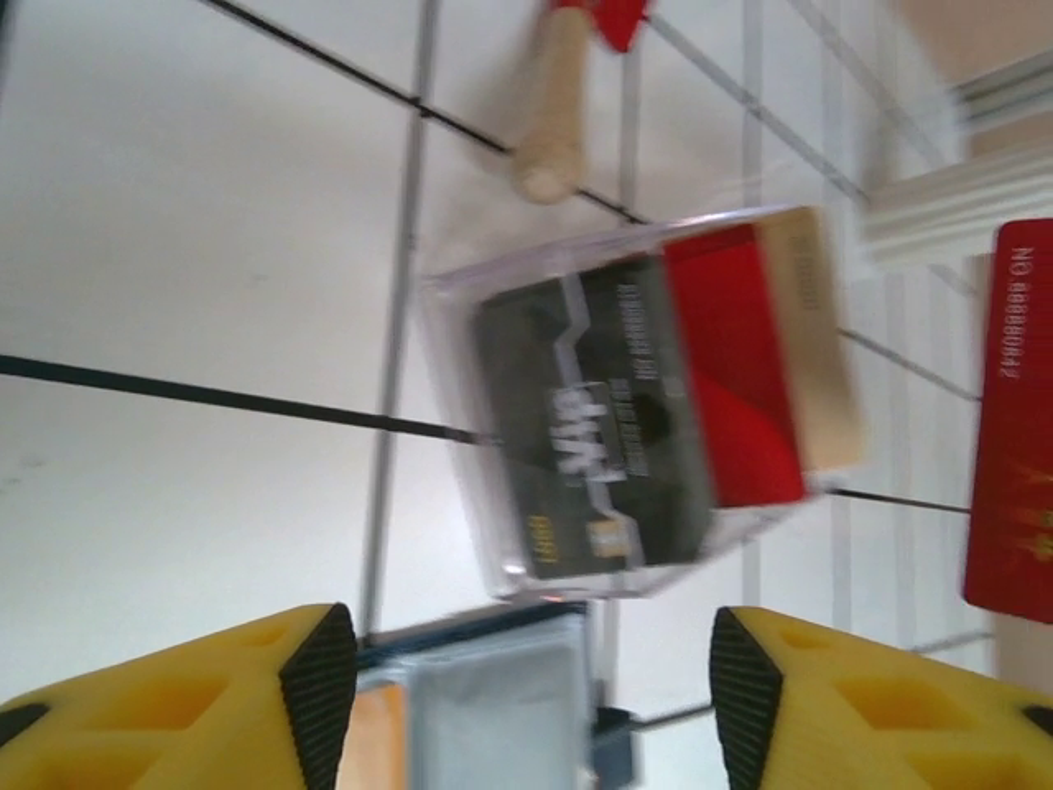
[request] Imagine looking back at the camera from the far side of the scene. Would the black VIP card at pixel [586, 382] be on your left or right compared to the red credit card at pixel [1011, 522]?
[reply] Right
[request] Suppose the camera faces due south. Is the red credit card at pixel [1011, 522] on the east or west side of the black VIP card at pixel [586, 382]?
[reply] West
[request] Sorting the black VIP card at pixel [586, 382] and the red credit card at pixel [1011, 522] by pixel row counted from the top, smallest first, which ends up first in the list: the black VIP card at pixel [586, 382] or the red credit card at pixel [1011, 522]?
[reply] The black VIP card
